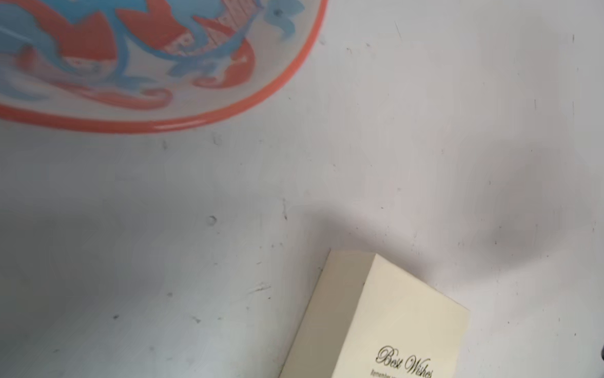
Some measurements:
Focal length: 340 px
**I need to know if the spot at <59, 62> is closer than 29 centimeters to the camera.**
Yes.

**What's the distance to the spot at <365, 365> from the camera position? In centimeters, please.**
Maybe 14.2 centimeters.

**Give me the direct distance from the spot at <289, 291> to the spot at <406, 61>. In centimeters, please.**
That's roughly 14.7 centimeters.

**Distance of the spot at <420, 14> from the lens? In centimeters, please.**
The spot at <420, 14> sits about 22.0 centimeters away.

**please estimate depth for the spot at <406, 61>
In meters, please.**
Approximately 0.211 meters.

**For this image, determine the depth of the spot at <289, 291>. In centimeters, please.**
Depth: 16.6 centimeters.

